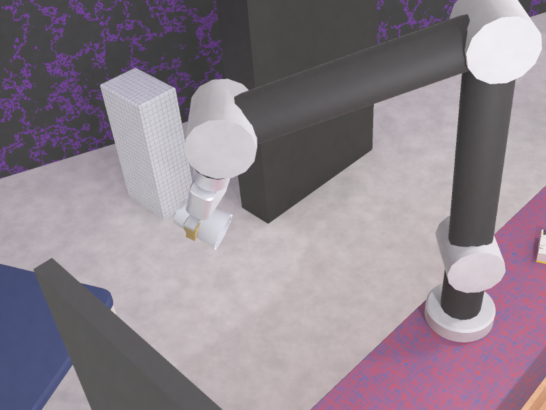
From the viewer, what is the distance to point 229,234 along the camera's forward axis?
98.77 inches

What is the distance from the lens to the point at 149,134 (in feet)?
7.711

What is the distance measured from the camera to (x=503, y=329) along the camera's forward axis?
1.282 metres

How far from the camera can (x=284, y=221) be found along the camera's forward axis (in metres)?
2.543

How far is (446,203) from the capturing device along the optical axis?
2559 millimetres

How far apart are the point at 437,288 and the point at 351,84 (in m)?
0.567

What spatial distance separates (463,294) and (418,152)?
5.435ft

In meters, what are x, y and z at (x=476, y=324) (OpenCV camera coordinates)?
(0.371, 0.219, 1.251)

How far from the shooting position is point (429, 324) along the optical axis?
1292mm

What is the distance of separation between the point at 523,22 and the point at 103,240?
194.5 centimetres

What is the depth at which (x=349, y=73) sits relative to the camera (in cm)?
91.0

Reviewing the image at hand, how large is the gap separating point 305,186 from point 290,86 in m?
1.688

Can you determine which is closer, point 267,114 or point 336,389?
point 267,114

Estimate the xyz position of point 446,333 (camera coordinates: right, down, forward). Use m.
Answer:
(0.320, 0.237, 1.261)

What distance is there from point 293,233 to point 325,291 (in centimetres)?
30.8

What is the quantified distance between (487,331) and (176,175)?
1514 millimetres

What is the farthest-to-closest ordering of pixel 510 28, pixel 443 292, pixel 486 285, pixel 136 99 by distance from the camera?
pixel 136 99
pixel 443 292
pixel 486 285
pixel 510 28

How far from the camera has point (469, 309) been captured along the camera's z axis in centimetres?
124.4

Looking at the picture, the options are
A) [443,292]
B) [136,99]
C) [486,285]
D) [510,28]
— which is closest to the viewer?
[510,28]

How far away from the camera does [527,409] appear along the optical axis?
1.067 m

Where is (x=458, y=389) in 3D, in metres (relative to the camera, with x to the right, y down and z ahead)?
(0.323, 0.321, 1.189)

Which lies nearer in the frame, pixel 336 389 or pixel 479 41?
pixel 479 41

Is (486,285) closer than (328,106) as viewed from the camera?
No
